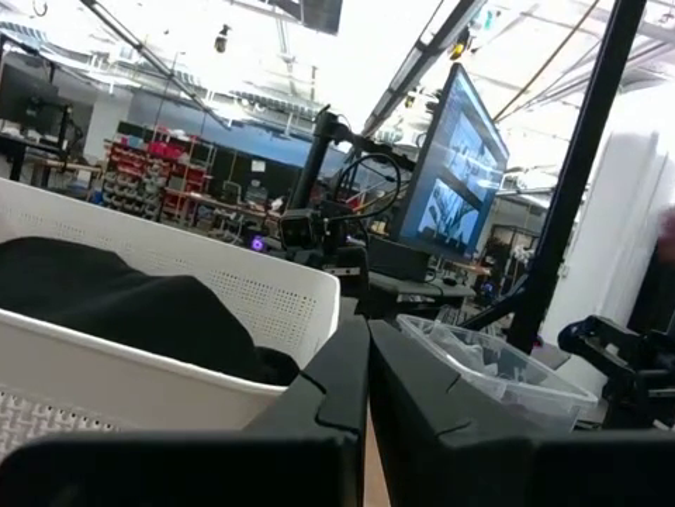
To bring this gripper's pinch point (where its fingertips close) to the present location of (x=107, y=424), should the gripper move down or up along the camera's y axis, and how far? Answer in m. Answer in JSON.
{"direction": "down", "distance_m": 0.045}

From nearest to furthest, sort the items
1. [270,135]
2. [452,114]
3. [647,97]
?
[452,114]
[647,97]
[270,135]

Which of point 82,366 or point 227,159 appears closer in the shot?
point 82,366

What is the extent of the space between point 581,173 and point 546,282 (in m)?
0.181

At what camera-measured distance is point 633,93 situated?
3480 millimetres

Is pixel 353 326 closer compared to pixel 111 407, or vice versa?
pixel 353 326

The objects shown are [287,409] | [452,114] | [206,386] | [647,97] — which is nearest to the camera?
[287,409]

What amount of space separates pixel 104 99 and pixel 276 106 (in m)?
1.810

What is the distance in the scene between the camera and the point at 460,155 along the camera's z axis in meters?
1.197

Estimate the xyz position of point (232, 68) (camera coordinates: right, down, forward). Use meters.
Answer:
(-1.064, -1.872, 4.579)

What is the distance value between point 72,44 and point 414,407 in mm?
5557

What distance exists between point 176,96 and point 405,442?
5221mm

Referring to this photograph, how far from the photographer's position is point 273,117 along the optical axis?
474.6 cm

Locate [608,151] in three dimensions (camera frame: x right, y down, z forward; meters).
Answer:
(2.104, -0.793, 3.582)

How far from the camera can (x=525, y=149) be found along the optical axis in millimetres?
4273

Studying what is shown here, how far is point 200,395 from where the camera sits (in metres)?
0.160

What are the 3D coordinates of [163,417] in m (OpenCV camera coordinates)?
(-0.064, 0.060, 0.165)

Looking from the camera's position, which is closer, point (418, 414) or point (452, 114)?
point (418, 414)

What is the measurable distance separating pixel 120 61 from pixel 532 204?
4344 mm

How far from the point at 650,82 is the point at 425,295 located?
332.6 cm

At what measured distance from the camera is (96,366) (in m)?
0.163

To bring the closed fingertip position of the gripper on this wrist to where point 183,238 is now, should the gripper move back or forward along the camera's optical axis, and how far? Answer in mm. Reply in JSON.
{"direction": "forward", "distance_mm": 321}

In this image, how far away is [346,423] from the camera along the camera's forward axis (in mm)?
60

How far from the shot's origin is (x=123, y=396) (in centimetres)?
16.6

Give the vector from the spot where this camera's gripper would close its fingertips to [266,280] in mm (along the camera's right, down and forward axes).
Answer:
(-73, 5, 311)

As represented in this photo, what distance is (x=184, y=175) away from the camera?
435.1cm

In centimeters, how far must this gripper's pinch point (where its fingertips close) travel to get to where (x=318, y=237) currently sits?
47.3
